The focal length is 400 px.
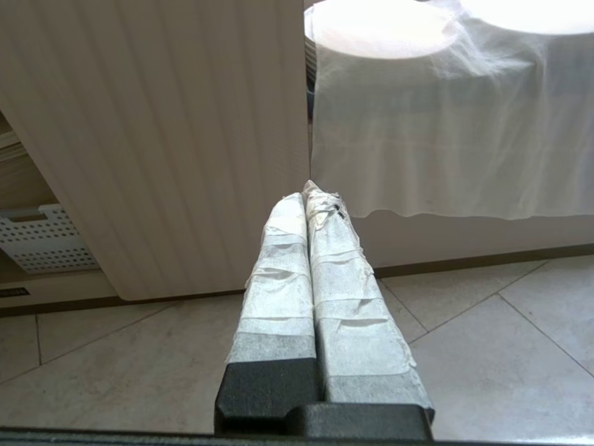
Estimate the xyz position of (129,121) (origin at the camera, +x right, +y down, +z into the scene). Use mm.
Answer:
(-234, -141, 539)

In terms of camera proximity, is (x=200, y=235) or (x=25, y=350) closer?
(x=200, y=235)

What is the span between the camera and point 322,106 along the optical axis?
0.57m

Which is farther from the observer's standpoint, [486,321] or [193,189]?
[486,321]

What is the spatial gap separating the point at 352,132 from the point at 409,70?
0.11m

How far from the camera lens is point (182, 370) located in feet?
2.50

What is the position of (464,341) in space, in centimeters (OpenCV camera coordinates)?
(31.8, 22.4, 77.1)

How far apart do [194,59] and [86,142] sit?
0.677ft

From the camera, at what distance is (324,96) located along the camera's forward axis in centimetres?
56.8

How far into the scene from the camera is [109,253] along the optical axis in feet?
2.35

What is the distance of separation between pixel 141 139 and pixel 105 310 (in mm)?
487

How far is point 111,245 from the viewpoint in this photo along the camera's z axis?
2.312ft

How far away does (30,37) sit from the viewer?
1.465ft

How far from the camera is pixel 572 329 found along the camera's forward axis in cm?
78.6

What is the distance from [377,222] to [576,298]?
45.3cm

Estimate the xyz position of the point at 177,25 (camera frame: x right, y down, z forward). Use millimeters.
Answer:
(-141, -232, 458)

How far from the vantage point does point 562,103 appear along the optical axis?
61.1 centimetres

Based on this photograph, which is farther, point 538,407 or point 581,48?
point 538,407

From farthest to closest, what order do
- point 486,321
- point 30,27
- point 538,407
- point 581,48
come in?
point 486,321 > point 538,407 > point 581,48 > point 30,27

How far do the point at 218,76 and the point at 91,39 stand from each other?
6.13 inches

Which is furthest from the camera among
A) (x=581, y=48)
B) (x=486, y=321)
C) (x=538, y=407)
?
(x=486, y=321)

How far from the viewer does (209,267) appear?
2.541ft

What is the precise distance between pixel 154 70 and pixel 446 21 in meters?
0.46
